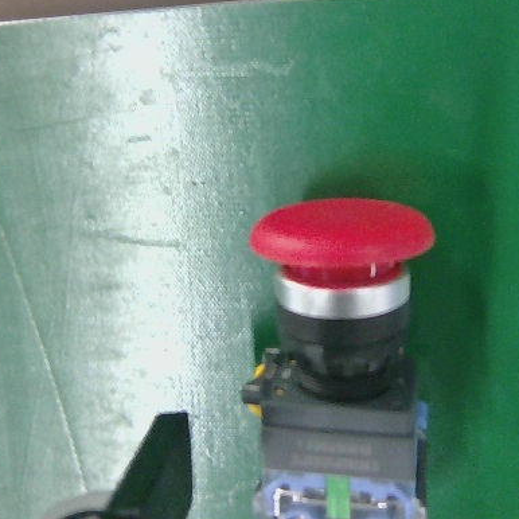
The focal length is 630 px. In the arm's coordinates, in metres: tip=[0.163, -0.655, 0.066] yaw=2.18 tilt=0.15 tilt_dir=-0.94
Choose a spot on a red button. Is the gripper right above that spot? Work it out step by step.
Red button: at (338, 241)
Where the gripper would land: (372, 422)
Gap right in the picture ~ -0.004 m
Gap up in the picture ~ 0.052 m
Picture right, in the arm's axes = (cos(yaw), sin(yaw)) = (cos(2.18), sin(2.18)) = (-0.572, 0.820)
Picture up, in the arm's axes = (-sin(yaw), cos(yaw)) = (-0.820, -0.572)
Move = gap right * picture right + gap up * picture up = -0.004 * (-0.572, 0.820) + 0.052 * (-0.820, -0.572) = (-0.040, -0.033) m
New position = tip + move = (0.163, -0.655) + (-0.040, -0.033) = (0.123, -0.688) m
Distance to move = sqrt((-0.040)**2 + (-0.033)**2) = 0.052 m
Lined up (within 0.02 m)? 0.052 >= 0.02, so no
